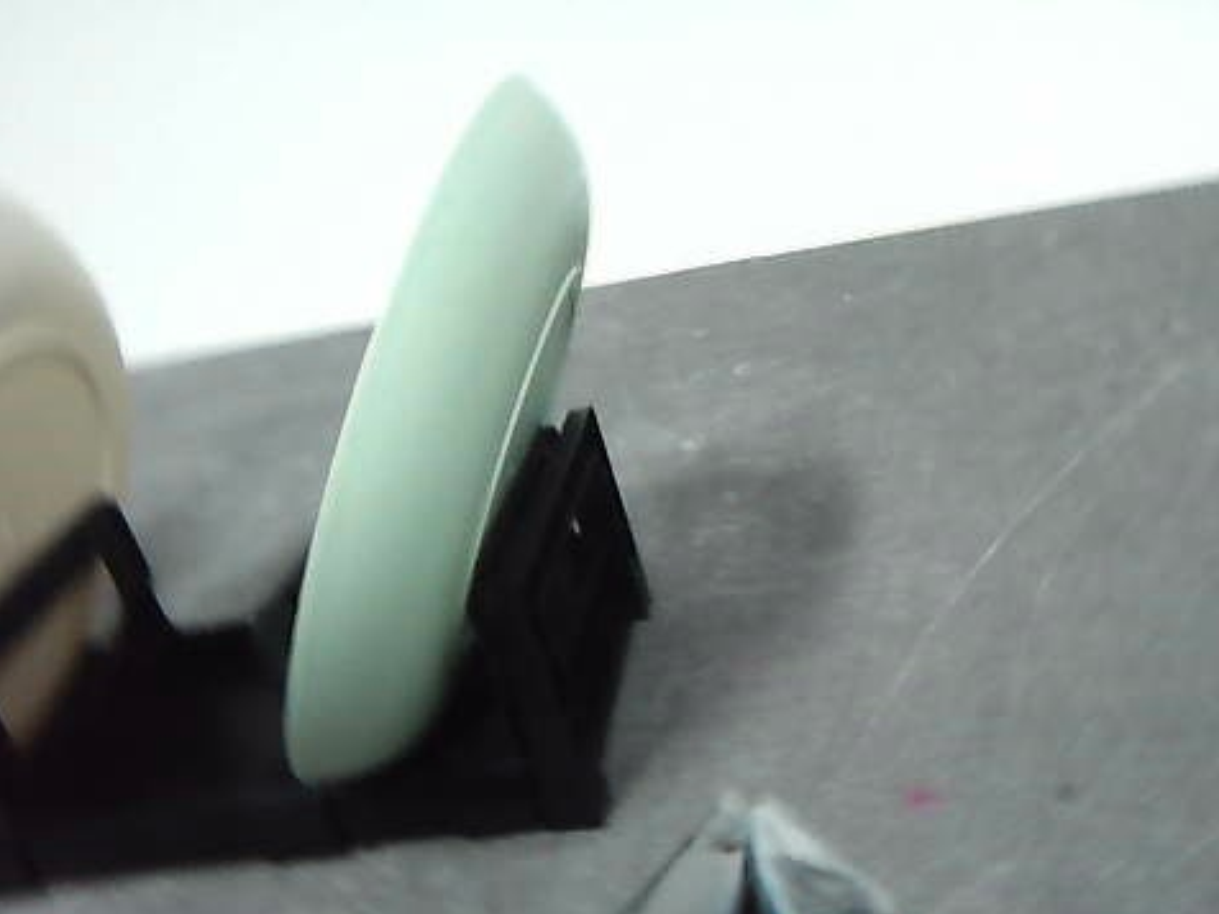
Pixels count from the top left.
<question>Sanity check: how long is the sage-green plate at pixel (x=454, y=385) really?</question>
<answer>About 0.179 m.</answer>
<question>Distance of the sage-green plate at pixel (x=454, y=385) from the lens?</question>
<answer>It's 0.246 m away.</answer>
